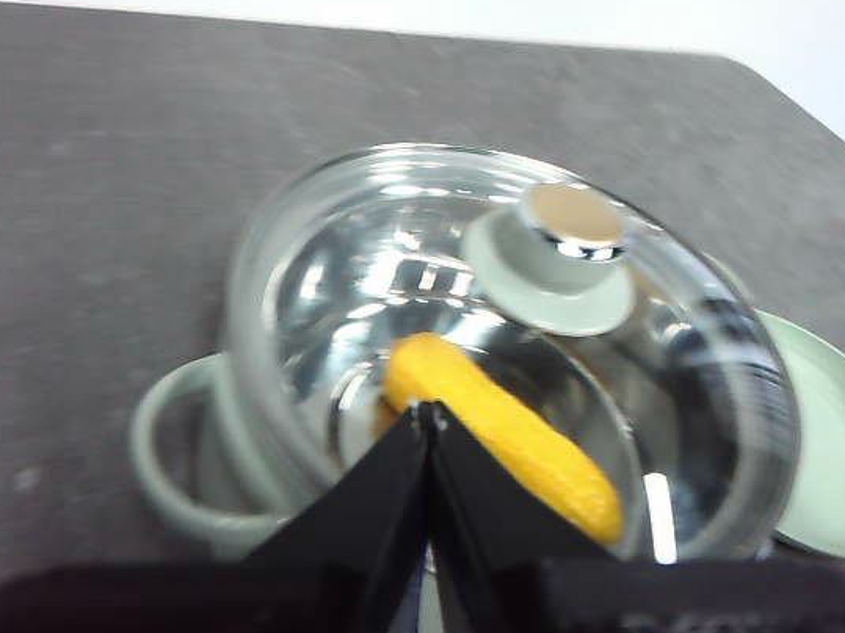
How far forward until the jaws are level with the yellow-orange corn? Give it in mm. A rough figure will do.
162
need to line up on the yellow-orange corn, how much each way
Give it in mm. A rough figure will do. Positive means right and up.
[+34, -103]
